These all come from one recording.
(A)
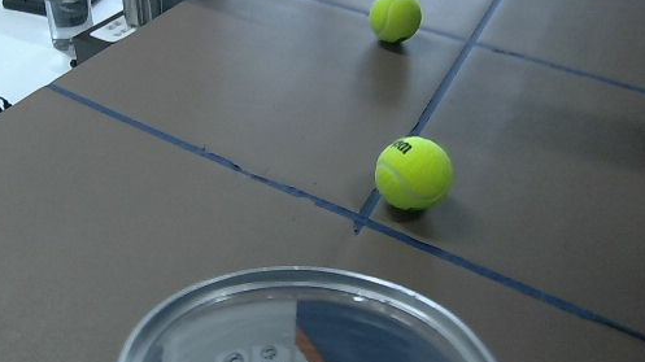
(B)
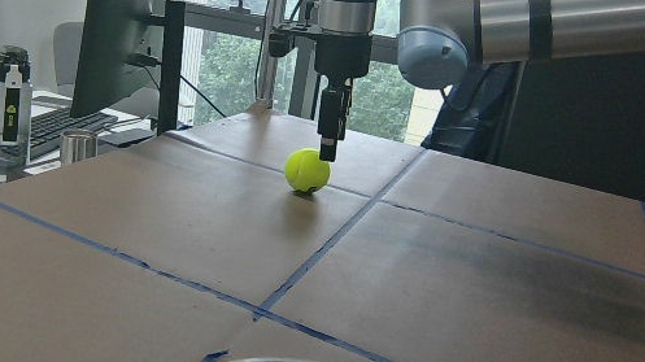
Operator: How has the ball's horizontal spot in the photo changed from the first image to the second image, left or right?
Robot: Left.
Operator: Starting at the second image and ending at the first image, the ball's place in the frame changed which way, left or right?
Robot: Right.
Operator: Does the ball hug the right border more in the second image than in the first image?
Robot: No.
